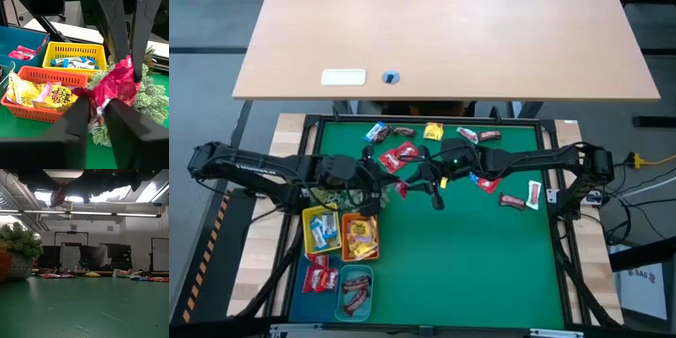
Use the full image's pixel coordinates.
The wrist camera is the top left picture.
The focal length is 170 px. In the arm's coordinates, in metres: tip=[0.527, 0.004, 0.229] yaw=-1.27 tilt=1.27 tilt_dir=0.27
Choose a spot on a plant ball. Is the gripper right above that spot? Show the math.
Plant ball: at (149, 99)
Going straight down, the gripper lands at: (94, 103)
Gap right in the image: about 0.095 m
Gap up in the image: about 0.086 m
Image right, in the arm's axes = (cos(yaw), sin(yaw)) = (cos(-1.27), sin(-1.27)) = (0.296, -0.955)
Image up, in the arm's axes = (-sin(yaw), cos(yaw)) = (0.955, 0.296)
Move = gap right * image right + gap up * image up = 0.095 * (0.296, -0.955) + 0.086 * (0.955, 0.296) = (0.110, -0.065) m
New position = tip + move = (0.527, 0.004) + (0.110, -0.065) = (0.637, -0.061) m
Distance to move = sqrt(0.110^2 + (-0.065)^2) = 0.128 m
Lined up (within 0.02 m)? 0.128 >= 0.02, so no
